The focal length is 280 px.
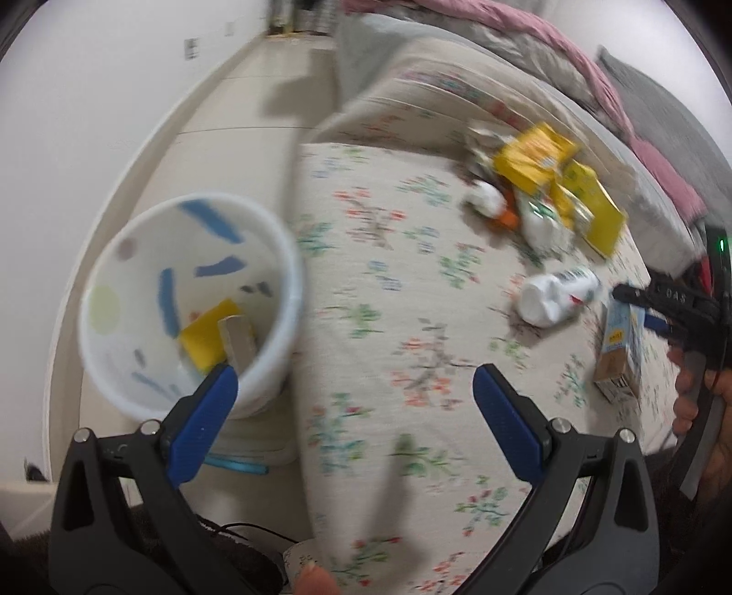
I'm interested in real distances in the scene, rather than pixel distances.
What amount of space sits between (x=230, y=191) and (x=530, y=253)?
25.51 inches

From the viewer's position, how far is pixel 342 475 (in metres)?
0.12

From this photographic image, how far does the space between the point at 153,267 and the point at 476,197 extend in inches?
12.19

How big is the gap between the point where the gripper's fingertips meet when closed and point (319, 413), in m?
0.04

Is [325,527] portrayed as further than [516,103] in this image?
No

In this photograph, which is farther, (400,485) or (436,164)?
(436,164)

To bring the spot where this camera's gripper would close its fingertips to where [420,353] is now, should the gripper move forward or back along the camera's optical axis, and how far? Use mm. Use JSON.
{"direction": "forward", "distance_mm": 32}

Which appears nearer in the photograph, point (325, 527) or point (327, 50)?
point (325, 527)

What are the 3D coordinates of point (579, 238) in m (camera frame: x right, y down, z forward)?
(0.288, -0.065, 0.272)

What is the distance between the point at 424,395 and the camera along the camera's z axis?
0.15 meters

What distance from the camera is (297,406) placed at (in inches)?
6.38

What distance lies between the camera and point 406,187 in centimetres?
23.5

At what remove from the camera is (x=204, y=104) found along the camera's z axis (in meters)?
0.84

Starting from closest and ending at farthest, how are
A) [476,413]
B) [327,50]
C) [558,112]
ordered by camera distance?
[476,413] → [558,112] → [327,50]

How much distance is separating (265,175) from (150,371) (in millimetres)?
585

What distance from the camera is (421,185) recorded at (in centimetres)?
24.1

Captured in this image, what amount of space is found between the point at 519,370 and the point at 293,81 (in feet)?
4.64

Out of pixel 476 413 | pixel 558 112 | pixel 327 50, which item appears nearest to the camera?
pixel 476 413

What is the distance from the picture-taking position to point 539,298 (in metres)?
0.17

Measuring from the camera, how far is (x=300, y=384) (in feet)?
0.52

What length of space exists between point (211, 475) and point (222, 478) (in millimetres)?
18

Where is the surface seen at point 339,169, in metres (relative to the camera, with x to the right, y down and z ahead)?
(-0.013, -0.103, 0.228)

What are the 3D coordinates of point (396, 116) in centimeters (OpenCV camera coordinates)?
(4.1, -16.8, 23.6)

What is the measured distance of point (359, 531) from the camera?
10.8 centimetres

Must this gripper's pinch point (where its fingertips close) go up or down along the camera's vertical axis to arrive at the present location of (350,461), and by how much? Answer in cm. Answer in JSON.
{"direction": "down", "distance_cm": 5.5}

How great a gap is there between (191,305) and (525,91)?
49.4cm

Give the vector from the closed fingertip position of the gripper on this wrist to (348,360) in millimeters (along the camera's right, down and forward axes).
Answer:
(-3, 5, 22)
